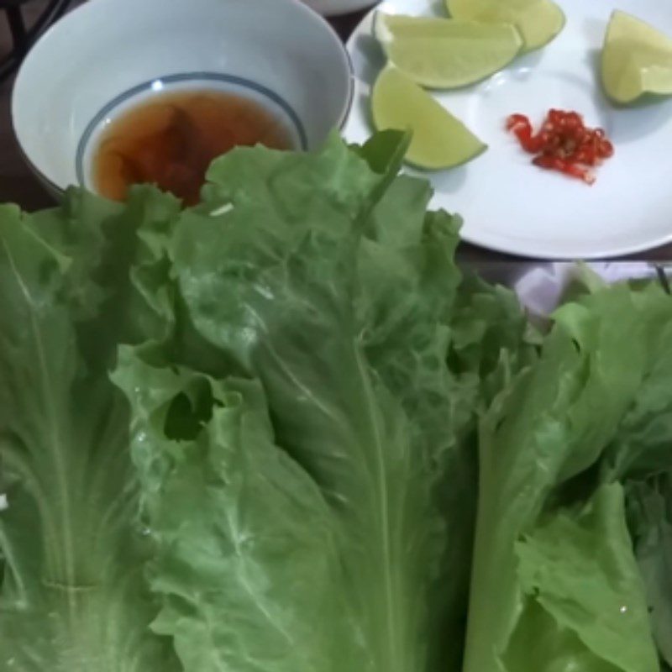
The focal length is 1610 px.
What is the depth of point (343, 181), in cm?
40.1
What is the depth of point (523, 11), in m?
0.577
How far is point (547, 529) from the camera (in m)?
0.390
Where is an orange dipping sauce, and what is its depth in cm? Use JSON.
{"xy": [181, 141], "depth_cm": 51.5}
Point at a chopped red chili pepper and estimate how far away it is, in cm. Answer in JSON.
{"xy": [563, 144], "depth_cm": 54.8}
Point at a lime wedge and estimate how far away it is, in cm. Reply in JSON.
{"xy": [446, 48], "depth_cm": 56.6}
